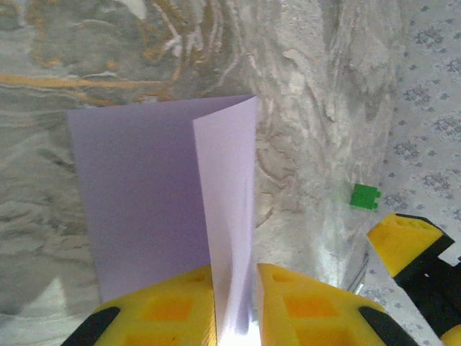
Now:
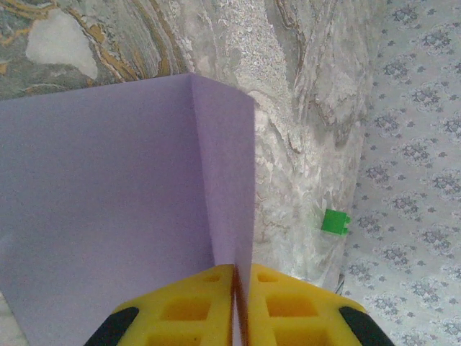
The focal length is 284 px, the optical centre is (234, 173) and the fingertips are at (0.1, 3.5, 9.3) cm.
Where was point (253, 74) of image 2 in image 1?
[292, 31]
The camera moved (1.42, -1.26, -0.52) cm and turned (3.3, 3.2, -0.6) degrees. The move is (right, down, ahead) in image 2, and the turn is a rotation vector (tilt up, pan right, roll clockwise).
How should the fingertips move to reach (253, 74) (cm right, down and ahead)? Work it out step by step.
Same point in image 1: (292, 31)
Lens distortion: small
Corrected for the turn = (292, 31) rotated by (-3.3, -3.2, 0.6) degrees = (276, 53)
Disparity in x = 276 - 253 = 23 px
Pixels from centre = 276 - 234 = 42 px
Depth = (focal length * move right - pixels from centre * move ahead) / disparity = (284 * 1.42 - 42 * (-0.52)) / 23 = (403.28 - (-21.84)) / 23 = 425.12 / 23 = 18.5 cm
Right of the camera = (x - centre x) * depth / focal length = (253 - 234) * 18.5 / 284 = 1.2 cm
Down from the camera = (y - centre y) * depth / focal length = (74 - 173) * 18.5 / 284 = -6.4 cm
Offset = (right, down, depth) - fingertips = (1.2, -6.4, 18.5) - (0.1, 3.5, 9.3) = (1.1, -9.9, 9.2) cm
Would the fingertips close on that exact spot? no
